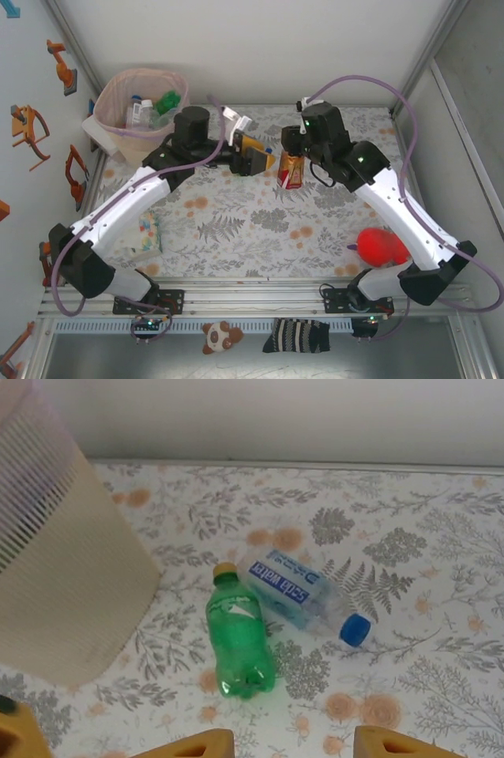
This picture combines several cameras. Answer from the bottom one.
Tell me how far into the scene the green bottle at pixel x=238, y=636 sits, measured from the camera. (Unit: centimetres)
Around 44.7 centimetres.
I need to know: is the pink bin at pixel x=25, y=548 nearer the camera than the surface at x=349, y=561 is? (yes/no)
Yes.
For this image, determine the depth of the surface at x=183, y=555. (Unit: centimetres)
Around 60.8 centimetres.
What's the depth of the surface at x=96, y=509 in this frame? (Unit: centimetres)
Around 45.7 centimetres.
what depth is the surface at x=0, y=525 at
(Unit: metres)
Around 0.370 metres.
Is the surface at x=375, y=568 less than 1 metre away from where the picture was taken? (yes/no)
Yes.
